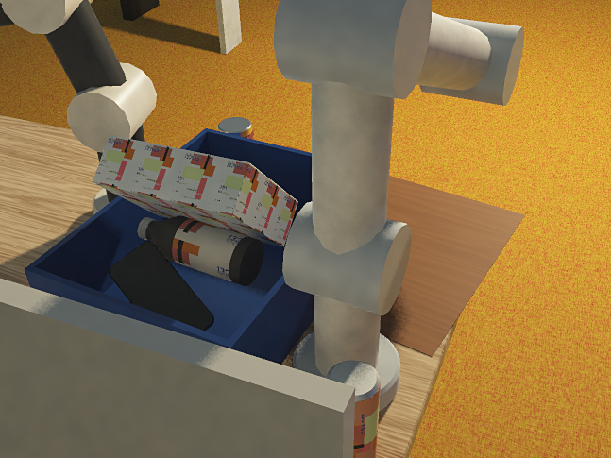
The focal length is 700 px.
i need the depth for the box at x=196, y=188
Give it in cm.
82.0 centimeters
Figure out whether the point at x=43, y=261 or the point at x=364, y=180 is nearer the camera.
the point at x=364, y=180
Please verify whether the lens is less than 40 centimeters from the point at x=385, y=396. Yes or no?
no
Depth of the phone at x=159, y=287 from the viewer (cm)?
91.9 centimeters
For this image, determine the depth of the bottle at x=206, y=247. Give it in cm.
87.5 centimeters
